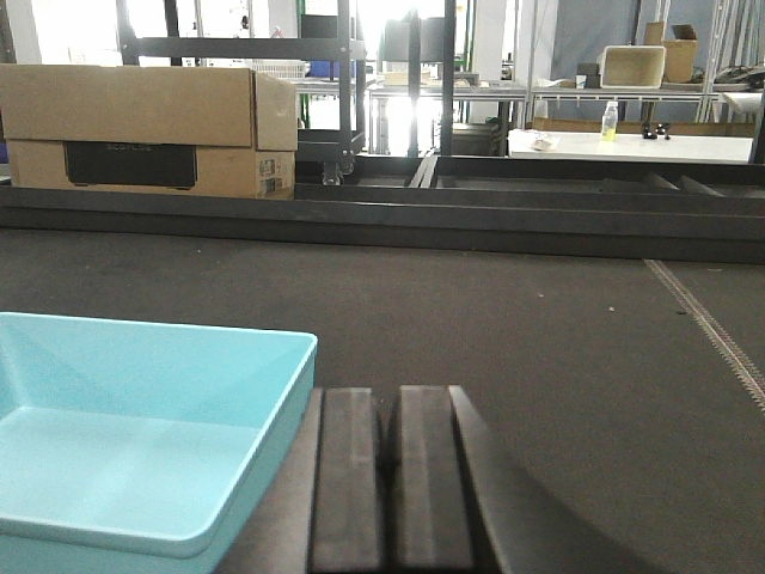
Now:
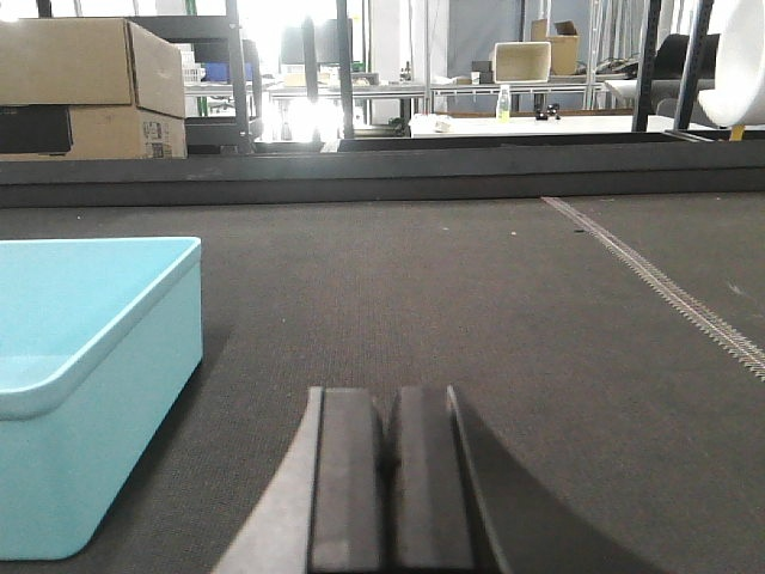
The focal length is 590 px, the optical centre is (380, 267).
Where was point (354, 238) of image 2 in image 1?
[449, 299]
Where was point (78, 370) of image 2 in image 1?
[223, 510]
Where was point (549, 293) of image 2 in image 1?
[644, 396]
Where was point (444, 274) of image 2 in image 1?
[536, 357]
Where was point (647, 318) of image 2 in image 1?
[745, 442]
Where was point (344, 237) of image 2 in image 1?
[440, 297]
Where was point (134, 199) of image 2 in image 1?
[247, 234]
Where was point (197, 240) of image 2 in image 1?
[314, 339]
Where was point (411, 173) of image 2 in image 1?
[509, 227]
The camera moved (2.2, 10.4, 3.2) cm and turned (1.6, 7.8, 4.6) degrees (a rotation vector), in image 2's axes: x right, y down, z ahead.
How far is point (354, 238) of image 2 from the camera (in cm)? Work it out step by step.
Match in image 1: (449, 299)
Lens distortion: small
Corrected for the turn = (449, 299) rotated by (-1.6, -7.8, -4.6) degrees = (371, 313)
Parallax in y = 313 − 238 = 75 px
Pixels from centre = 313 − 267 = 46 px
Depth = (focal length × move down − pixels from centre × move ahead) / parallax = (590 × 10.4 − 46 × 3.2) / 75 = (6136 − 147.2) / 75 = 5988.8 / 75 = 79.9 cm
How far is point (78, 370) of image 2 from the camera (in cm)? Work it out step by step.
Match in image 1: (223, 510)
Lens distortion: small
Corrected for the turn = (223, 510) rotated by (-1.6, -7.8, -4.6) degrees = (153, 557)
Parallax in y = 557 − 370 = 187 px
Pixels from centre = 557 − 267 = 290 px
Depth = (focal length × move down − pixels from centre × move ahead) / parallax = (590 × 10.4 − 290 × 3.2) / 187 = (6136 − 928) / 187 = 5208 / 187 = 27.9 cm
